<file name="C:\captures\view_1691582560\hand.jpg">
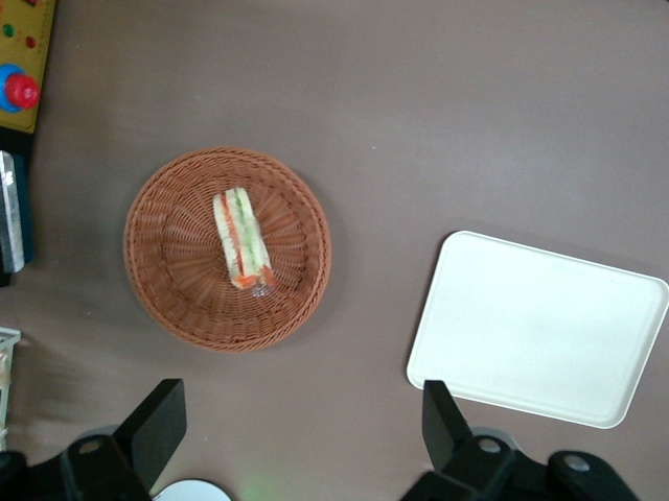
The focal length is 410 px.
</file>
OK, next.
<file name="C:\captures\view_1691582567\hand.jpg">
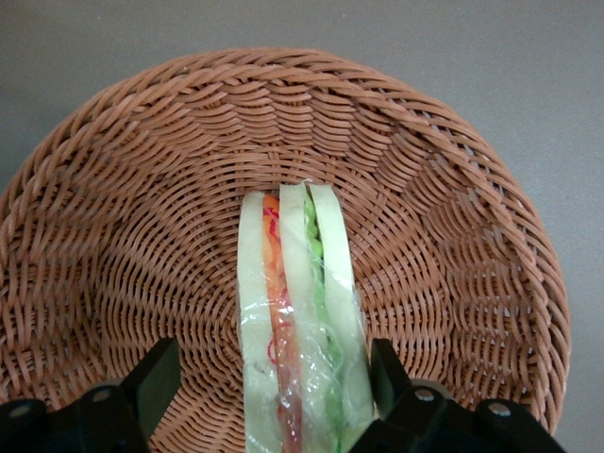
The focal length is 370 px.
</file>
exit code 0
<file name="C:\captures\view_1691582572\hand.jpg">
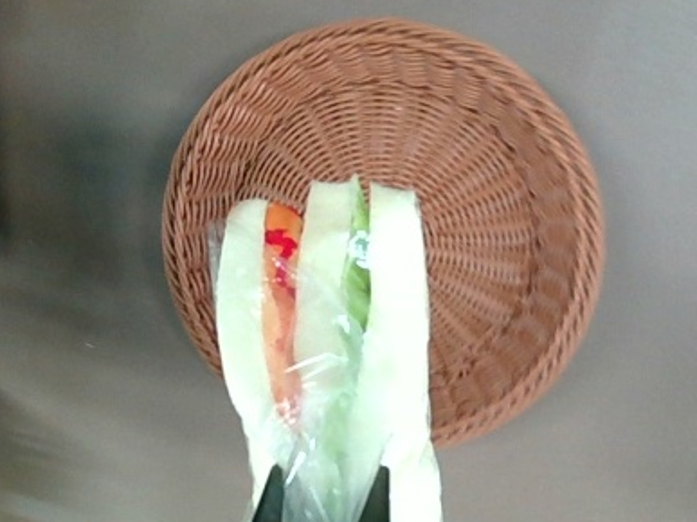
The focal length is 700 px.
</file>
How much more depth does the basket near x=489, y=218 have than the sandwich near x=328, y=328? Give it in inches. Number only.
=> 12.7
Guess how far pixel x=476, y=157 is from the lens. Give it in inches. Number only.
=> 18.6
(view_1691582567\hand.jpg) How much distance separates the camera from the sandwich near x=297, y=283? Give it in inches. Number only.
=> 6.3
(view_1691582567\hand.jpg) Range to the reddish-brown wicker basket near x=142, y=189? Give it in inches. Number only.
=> 8.2
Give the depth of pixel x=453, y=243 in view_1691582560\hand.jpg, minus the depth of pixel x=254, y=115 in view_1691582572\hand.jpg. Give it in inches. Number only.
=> 5.8
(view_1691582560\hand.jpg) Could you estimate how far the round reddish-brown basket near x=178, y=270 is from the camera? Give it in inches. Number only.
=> 24.3
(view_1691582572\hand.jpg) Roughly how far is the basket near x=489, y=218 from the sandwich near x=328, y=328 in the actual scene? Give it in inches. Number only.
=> 13.5
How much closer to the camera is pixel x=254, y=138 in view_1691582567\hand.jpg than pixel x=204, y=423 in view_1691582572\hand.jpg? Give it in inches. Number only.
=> 15.1
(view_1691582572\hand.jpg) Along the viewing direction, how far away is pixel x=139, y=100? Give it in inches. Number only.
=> 20.4
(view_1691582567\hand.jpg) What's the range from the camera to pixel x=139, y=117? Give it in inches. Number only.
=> 6.7
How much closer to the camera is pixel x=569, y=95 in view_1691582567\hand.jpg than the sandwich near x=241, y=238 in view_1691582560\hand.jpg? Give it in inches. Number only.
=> 12.7
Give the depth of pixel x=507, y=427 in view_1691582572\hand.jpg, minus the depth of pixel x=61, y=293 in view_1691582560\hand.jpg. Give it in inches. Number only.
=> -3.8
